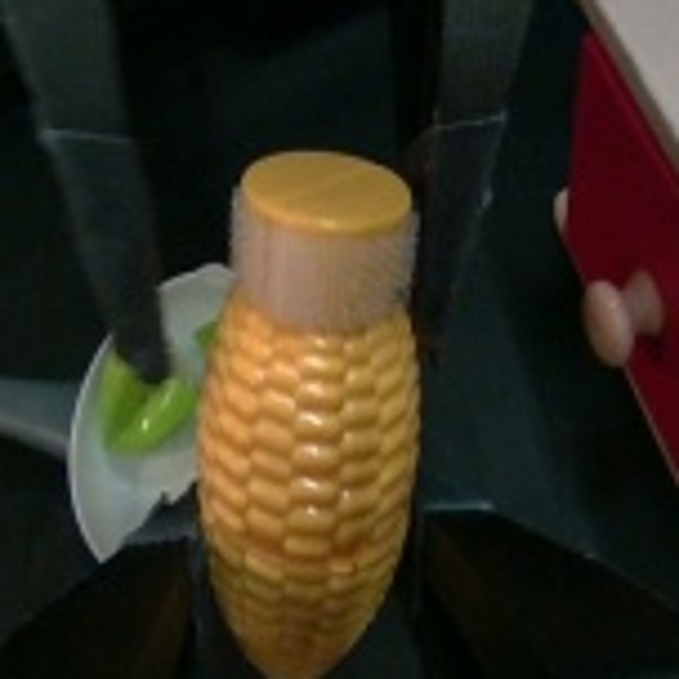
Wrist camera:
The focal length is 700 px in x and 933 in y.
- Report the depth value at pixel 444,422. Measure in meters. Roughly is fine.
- I'd say 0.36 m.
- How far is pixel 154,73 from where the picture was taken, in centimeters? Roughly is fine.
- Approximately 52 cm.
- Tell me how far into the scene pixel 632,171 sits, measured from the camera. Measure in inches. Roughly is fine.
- Its depth is about 11 in.
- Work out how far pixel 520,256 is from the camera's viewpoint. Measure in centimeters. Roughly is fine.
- About 39 cm.
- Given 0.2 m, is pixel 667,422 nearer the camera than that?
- no
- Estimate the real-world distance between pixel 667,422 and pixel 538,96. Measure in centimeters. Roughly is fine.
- Just about 18 cm.
